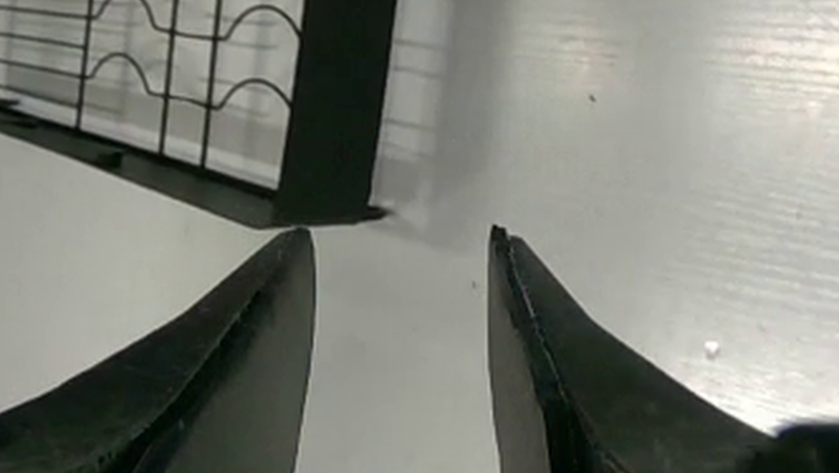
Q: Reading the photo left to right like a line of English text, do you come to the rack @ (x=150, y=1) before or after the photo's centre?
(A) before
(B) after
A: A
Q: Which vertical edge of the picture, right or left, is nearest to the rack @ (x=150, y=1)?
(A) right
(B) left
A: B
